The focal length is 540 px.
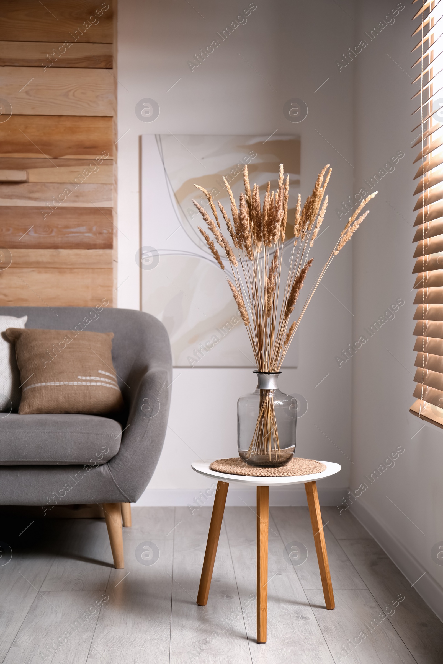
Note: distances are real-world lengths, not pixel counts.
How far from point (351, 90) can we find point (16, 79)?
1.63 m

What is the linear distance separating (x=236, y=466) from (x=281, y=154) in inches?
68.0

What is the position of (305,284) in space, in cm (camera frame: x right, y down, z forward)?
(42, -24, 270)

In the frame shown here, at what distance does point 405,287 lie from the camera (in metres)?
2.00

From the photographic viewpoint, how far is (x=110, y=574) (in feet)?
6.10

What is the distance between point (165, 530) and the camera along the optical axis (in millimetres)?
2303

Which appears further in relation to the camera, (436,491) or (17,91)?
(17,91)

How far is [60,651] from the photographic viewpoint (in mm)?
1409

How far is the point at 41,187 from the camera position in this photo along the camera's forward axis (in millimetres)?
2582

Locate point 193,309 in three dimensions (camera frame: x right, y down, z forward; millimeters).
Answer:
(-137, -111, 2684)

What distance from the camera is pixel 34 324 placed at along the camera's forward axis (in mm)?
2395

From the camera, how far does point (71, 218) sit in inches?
102

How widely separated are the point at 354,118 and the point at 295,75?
358 millimetres

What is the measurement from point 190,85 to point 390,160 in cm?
110

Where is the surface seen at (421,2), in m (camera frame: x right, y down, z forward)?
(0.70, -1.16, 1.90)

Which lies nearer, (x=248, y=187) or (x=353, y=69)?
(x=248, y=187)

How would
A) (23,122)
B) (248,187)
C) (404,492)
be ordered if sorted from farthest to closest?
(23,122), (404,492), (248,187)

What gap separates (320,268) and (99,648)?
1.92m

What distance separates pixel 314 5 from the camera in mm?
2674

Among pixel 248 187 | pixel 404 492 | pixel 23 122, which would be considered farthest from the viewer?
pixel 23 122

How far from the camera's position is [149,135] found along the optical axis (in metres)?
2.65

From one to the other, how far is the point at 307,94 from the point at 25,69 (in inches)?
53.9
